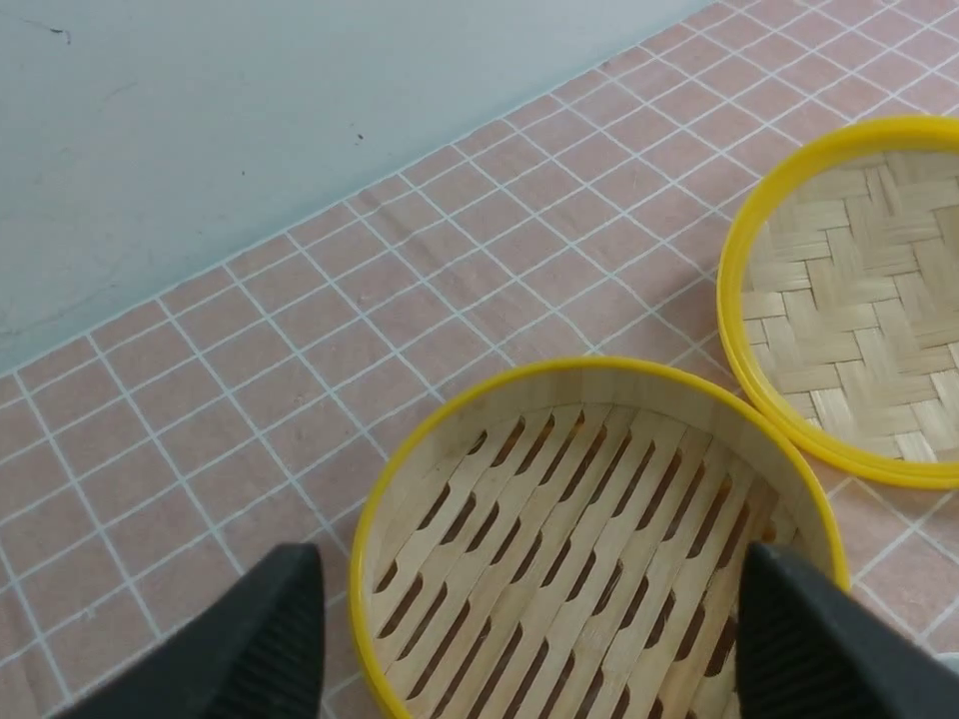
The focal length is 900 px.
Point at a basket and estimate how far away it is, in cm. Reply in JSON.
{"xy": [575, 497], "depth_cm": 47.3}
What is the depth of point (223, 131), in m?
0.573
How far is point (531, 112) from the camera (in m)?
0.725
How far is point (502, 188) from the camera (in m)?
0.669
